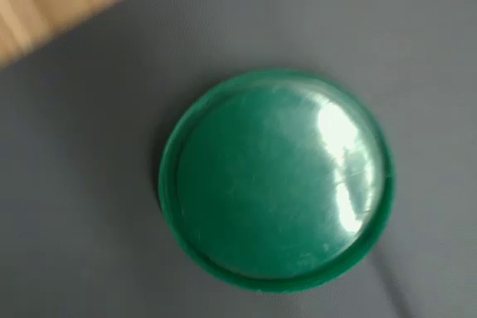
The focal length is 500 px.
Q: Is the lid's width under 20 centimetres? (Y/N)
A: Y
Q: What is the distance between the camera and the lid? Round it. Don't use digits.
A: nineteen centimetres
